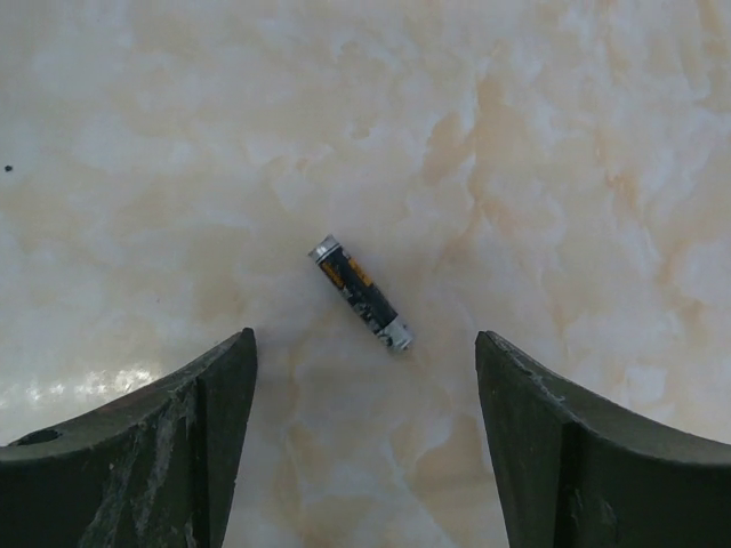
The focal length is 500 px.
The tabletop at [579, 137] has a depth from the camera of 0.187 metres.
The counter at [636, 171] has a depth from the camera of 0.190 metres.
The point at [319, 522] has a depth from the camera of 0.150 metres.
The point at [720, 344] has a depth from the camera of 0.186 metres.
The point at [168, 339] has a depth from the camera of 0.150 metres.
The point at [77, 62] has a depth from the camera of 0.157 metres.
The camera sees the point at [509, 379] at a depth of 0.112 metres.
